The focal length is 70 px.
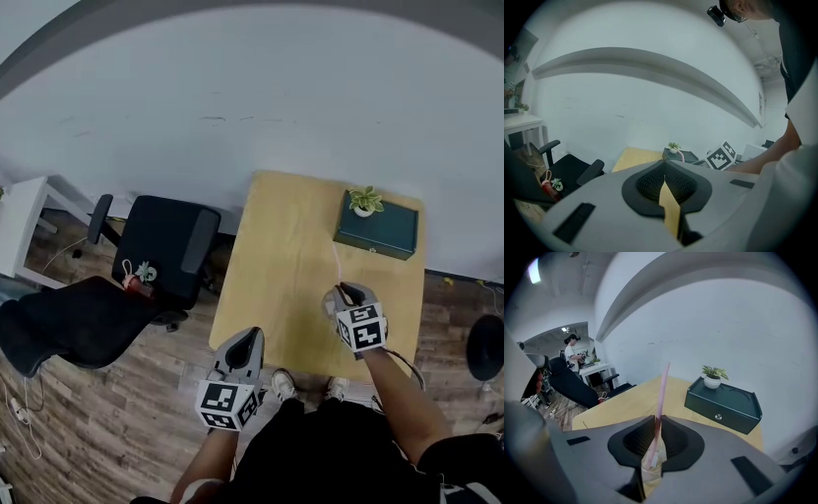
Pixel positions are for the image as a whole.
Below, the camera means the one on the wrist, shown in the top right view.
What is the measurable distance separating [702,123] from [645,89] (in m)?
0.666

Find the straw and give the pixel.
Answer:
[681,155]

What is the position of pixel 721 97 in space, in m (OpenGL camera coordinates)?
(0.761, 0.357, -0.765)

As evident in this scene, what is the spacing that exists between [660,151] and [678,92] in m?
0.571

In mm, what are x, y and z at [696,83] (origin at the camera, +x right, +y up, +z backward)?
(350, 428, -665)

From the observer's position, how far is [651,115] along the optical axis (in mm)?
615

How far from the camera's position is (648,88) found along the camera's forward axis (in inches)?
22.88

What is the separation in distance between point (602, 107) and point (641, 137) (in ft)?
1.401

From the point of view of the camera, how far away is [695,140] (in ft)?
2.458

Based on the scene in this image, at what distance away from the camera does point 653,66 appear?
562mm

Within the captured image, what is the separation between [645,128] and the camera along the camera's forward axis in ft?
2.029

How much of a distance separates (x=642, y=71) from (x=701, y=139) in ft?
2.986

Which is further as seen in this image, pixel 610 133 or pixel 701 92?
pixel 701 92

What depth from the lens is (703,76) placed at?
1.779 ft

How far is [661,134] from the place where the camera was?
25.80 inches

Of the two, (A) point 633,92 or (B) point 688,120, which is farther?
(B) point 688,120

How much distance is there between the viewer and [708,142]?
80.4 cm

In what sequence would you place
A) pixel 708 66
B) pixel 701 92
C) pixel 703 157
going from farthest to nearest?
1. pixel 703 157
2. pixel 701 92
3. pixel 708 66
